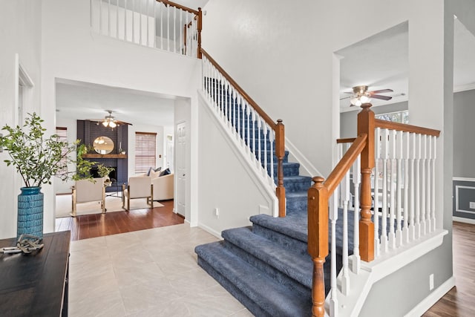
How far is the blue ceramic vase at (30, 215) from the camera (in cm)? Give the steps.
Opposite edges: (32, 186), (31, 235)
Actual size ≈ 33.1 cm
Size in the image = √((32 − 31)² + (235 − 186)²) = 49 px
Focal length ≈ 250 px
Distance = focal length × actual size ÷ size in the image = 250 × 33.1 ÷ 49 = 168.9 cm
